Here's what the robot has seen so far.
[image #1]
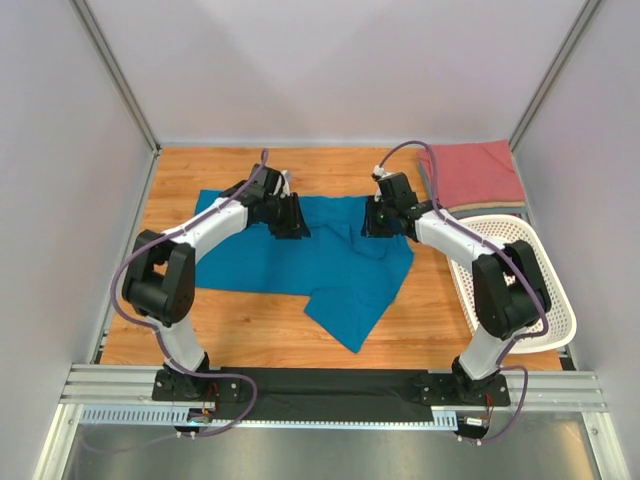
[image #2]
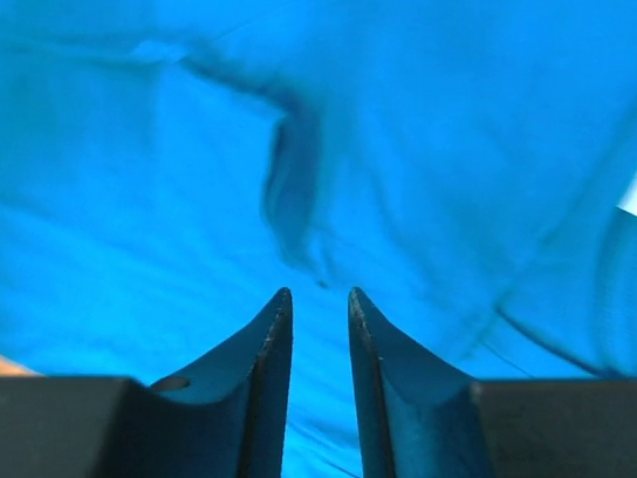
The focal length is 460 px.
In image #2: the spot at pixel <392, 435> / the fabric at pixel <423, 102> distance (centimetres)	15.4
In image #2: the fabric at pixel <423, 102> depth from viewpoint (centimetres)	18.9
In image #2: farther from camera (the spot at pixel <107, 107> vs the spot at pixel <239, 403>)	spot at pixel <107, 107>
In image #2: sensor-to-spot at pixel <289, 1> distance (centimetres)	19.6
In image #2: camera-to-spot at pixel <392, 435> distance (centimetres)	6.5
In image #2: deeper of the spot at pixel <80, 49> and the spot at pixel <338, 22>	spot at pixel <80, 49>
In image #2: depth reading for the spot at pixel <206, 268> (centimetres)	24.3
